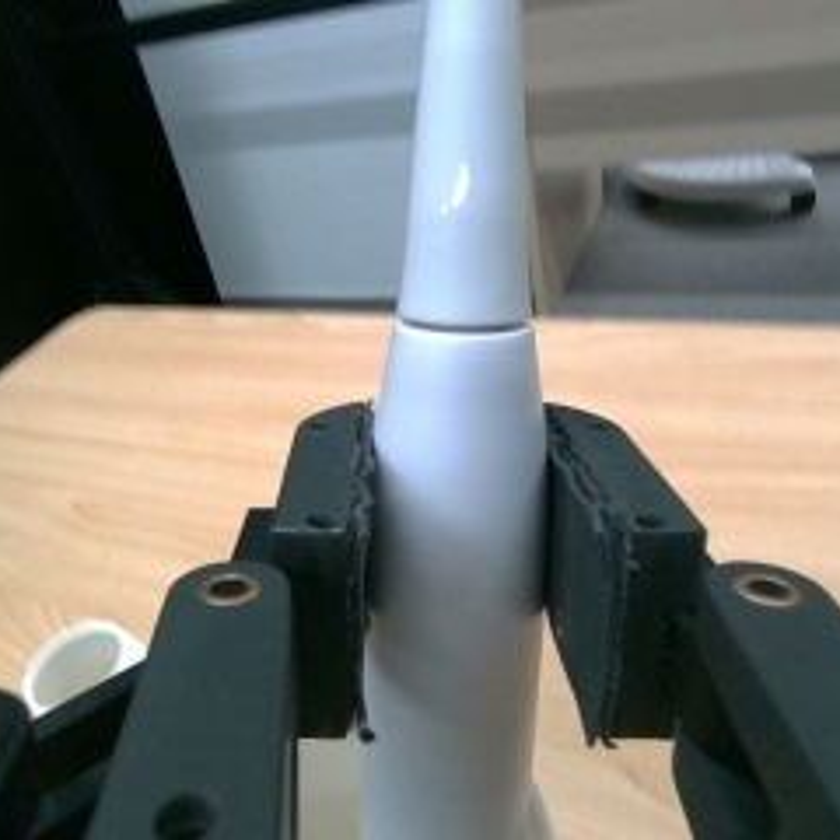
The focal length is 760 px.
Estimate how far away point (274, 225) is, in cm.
153.3
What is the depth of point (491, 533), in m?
0.090
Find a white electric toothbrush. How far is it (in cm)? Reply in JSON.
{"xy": [456, 428], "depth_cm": 8.8}
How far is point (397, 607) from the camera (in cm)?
9.4
